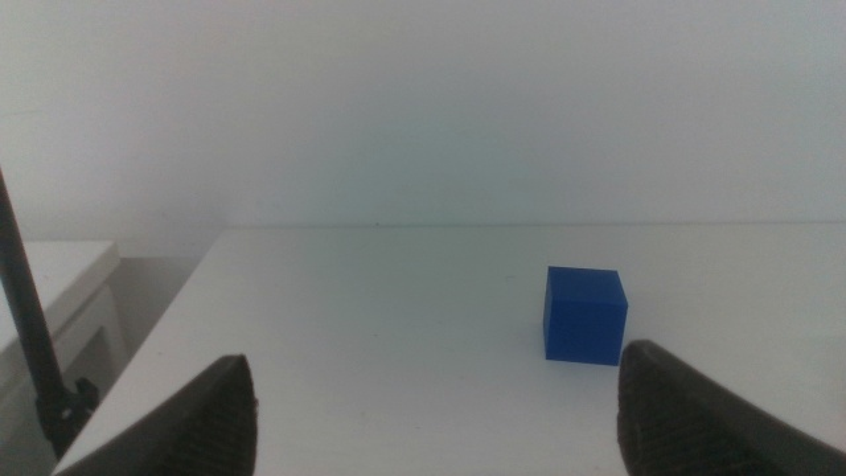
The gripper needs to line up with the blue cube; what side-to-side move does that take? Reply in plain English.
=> Roughly 11cm right for the blue cube.
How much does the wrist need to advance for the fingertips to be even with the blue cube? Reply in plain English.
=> Something like 26cm.
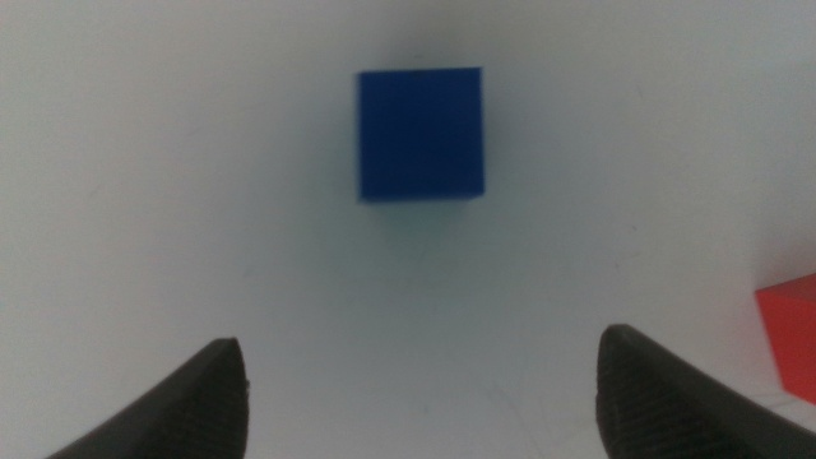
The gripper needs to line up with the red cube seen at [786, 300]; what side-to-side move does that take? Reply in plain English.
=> Roughly 17cm right for the red cube seen at [786, 300].
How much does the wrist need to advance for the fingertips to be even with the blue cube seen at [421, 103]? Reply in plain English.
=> Something like 14cm.
